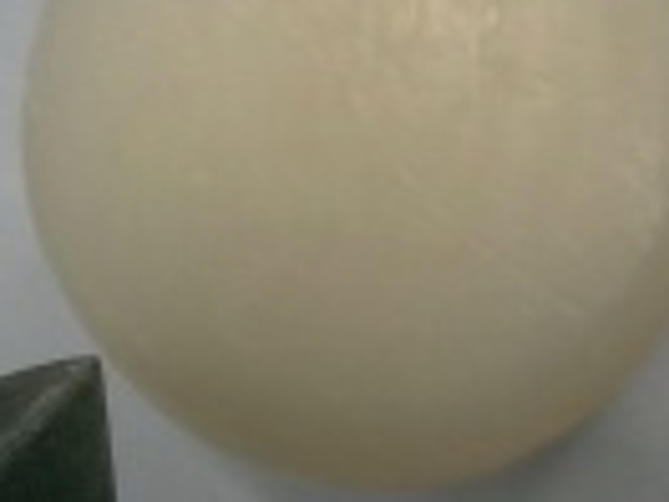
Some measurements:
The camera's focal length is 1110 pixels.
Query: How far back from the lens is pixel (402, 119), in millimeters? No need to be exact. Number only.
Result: 93
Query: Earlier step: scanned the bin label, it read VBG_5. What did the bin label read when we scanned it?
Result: The bin label read VBG_5.
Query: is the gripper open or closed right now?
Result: Can't tell from this frame, since only one dark piece that might be a finger is in view.
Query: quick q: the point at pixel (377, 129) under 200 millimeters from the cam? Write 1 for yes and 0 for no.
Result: 1
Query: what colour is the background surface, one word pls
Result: Grey
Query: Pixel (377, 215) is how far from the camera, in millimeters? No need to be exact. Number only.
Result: 92
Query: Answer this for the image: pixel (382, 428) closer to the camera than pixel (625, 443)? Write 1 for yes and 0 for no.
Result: 1
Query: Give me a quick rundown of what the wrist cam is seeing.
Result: A smooth, round, cream-coloured object fills most of the view and runs off the top of the frame. A dark, angular piece pokes in at the lower left, possibly a gripper finger. The image is quite blurry and the backdrop is plain.
